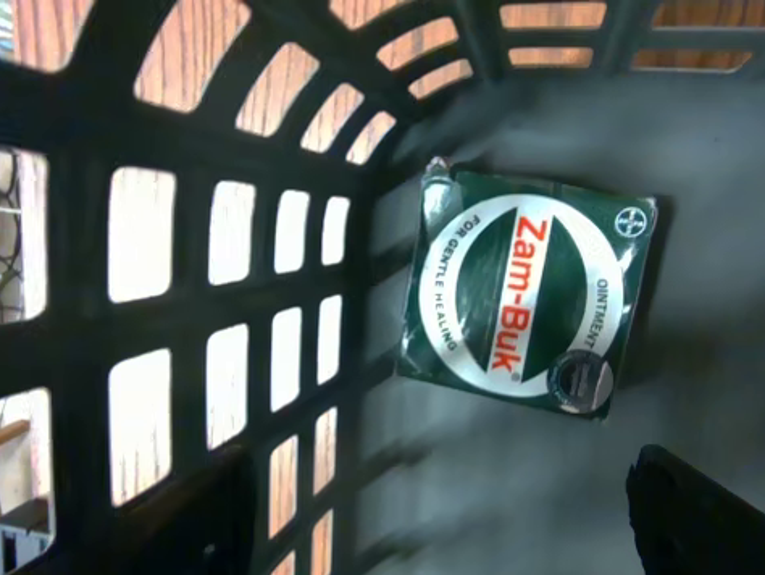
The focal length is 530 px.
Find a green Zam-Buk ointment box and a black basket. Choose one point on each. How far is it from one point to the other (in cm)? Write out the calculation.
Green Zam-Buk ointment box: pixel (531, 291), depth ≈ 14.1 cm
Black basket: pixel (63, 97), depth ≈ 6.5 cm
Gap across the image ≈ 7.6 cm
Depth gap = 14.1 - 6.5 = 7.6 cm
Total distance = √(gap across the image² + depth gap²) = √(7.6² + 7.6²) = 10.7 cm
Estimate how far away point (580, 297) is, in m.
0.140
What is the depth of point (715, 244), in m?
0.153
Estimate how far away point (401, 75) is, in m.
0.128
